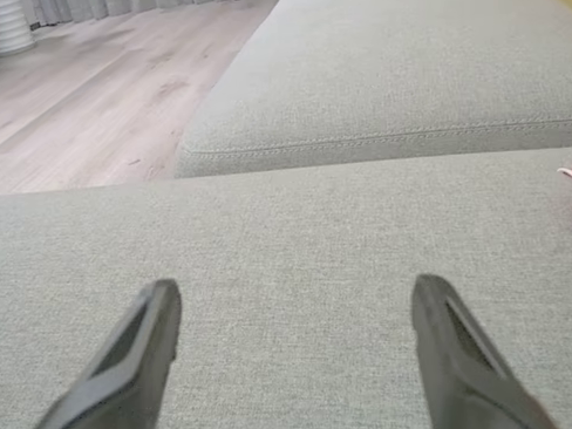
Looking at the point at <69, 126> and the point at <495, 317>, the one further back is the point at <69, 126>.
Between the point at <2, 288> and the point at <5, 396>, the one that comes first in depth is the point at <5, 396>.
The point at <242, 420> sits 235 millimeters from the camera.
